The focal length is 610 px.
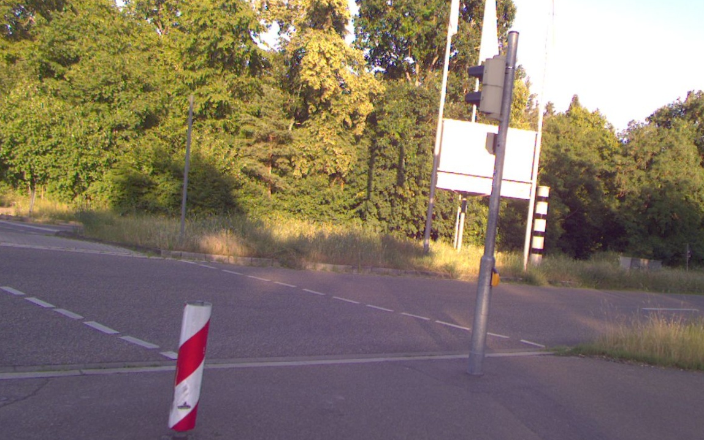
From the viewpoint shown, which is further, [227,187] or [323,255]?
[227,187]

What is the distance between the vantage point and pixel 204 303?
876 centimetres

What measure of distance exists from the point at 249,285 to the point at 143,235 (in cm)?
542

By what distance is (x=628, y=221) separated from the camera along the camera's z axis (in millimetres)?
58165

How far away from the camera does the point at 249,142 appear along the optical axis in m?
41.3

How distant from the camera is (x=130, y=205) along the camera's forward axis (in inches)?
1390

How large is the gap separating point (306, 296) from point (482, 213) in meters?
35.7

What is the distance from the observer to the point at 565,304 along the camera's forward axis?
14011mm

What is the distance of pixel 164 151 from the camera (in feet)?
124

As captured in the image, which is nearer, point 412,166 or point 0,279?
point 0,279

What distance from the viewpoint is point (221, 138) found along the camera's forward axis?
39426mm

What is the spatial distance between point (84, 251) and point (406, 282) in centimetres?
694

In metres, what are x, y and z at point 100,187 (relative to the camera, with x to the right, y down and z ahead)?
(-13.77, -1.73, 35.02)

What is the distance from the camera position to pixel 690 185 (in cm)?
5727

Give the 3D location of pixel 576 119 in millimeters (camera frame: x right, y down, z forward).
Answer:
(29177, -12542, 75959)

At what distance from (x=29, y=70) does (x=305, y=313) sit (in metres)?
34.5

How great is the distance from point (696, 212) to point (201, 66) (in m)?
48.6

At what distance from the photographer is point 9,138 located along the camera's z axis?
33.6 meters

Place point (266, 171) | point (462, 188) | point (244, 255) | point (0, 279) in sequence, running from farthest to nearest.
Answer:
point (266, 171), point (462, 188), point (244, 255), point (0, 279)

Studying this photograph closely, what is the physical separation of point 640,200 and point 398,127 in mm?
31510

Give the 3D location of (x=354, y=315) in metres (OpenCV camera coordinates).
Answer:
(0.06, 1.38, 9.10)

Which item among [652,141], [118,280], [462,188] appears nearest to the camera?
[118,280]
